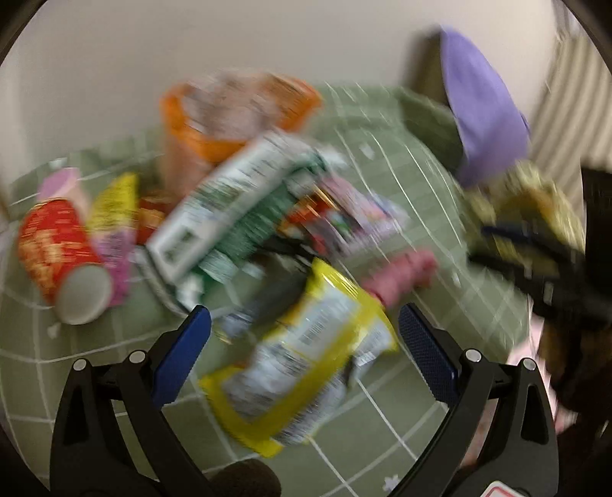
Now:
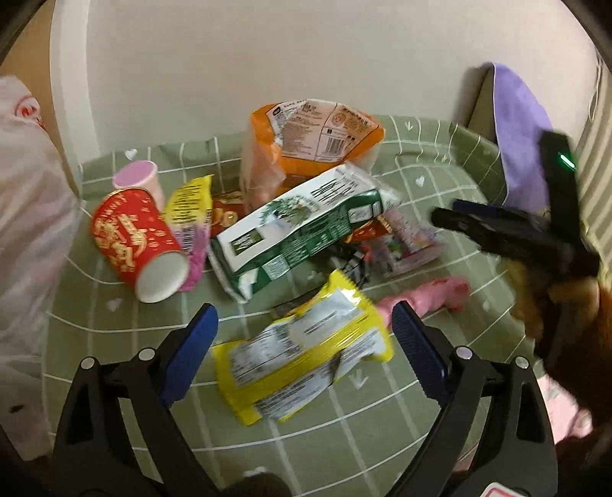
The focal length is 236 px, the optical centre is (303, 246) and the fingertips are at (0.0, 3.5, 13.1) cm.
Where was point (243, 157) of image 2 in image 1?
[164, 151]
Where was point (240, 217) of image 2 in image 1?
[166, 216]
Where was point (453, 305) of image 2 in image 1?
[420, 283]
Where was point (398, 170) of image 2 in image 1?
[340, 140]
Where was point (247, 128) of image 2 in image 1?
[163, 116]
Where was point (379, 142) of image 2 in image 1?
[316, 110]
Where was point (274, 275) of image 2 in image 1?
[218, 277]
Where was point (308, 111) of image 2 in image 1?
[229, 87]
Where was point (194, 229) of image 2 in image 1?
[119, 236]
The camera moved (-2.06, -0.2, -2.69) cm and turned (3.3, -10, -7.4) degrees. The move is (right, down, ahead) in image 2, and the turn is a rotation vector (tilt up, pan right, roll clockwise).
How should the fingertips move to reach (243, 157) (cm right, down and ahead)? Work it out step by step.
Match in image 1: (164, 151)
Lens distortion: too large to triangulate
Depth by eye ≈ 19.5 cm
Right of the camera ≈ -5.3 cm
Down from the camera ≈ -7.9 cm
From the fingertips = (right, down, depth) − fingertips = (-5.3, -7.9, 19.5) − (0.0, 3.5, 13.1) = (-5.3, -11.4, 6.4) cm
Is that point where the fingertips would close? no
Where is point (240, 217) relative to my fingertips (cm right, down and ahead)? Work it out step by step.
Match in image 1: (166, 216)
Lens distortion: too large to triangulate
Depth by eye ≈ 21.7 cm
Right of the camera = (x − centre x) × depth / focal length = (240 − 303) × 21.7 / 236 = -5.8 cm
Down from the camera = (y − centre y) × depth / focal length = (217 − 246) × 21.7 / 236 = -2.7 cm
From the fingertips = (right, down, depth) − fingertips = (-5.8, -2.7, 21.7) − (0.0, 3.5, 13.1) = (-5.8, -6.2, 8.6) cm
Is that point where the fingertips would close? no
